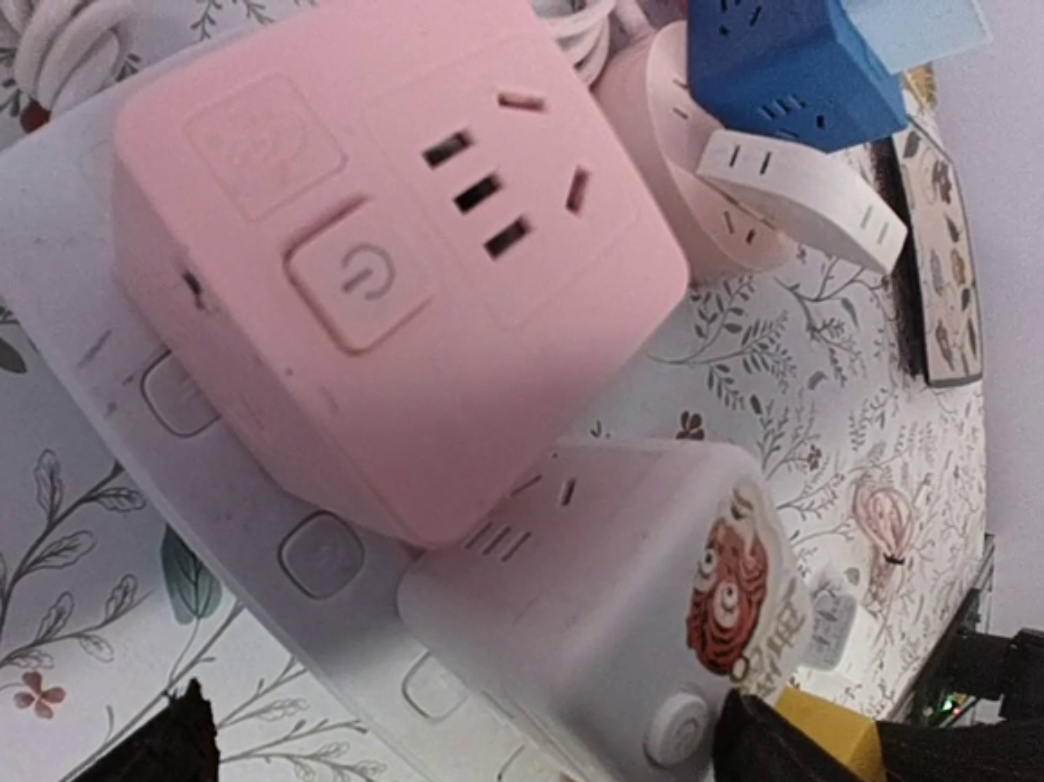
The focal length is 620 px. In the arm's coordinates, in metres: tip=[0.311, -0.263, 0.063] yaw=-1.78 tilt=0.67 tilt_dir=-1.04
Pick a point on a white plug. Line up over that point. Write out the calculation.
White plug: pixel (786, 181)
Going straight down, the gripper lands at: (382, 667)
Error right in the image ≈ 0.102 m
Error up in the image ≈ 0.117 m
Image right, in the arm's axes = (cos(yaw), sin(yaw)) = (cos(-1.78), sin(-1.78)) = (-0.208, -0.978)
Image up, in the arm's axes = (-sin(yaw), cos(yaw)) = (0.978, -0.208)
Move = error right × image right + error up × image up = 0.102 × (-0.208, -0.978) + 0.117 × (0.978, -0.208) = (0.093, -0.124) m
New position = tip + move = (0.311, -0.263) + (0.093, -0.124) = (0.404, -0.387) m
Distance to move = √(0.093² + (-0.124)²) = 0.155 m
Lined up already (within 0.02 m)? 0.155 ≥ 0.02, so no
